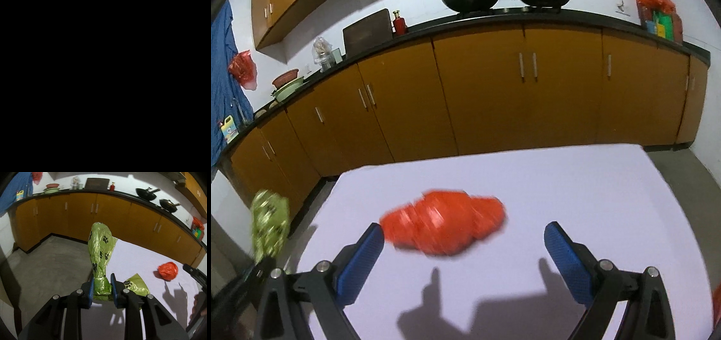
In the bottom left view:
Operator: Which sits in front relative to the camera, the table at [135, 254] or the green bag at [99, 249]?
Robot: green bag
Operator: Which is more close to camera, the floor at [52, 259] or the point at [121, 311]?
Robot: point at [121, 311]
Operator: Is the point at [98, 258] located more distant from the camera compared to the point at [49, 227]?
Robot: no
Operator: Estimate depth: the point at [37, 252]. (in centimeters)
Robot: 91.2
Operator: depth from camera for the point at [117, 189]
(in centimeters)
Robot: 99.2
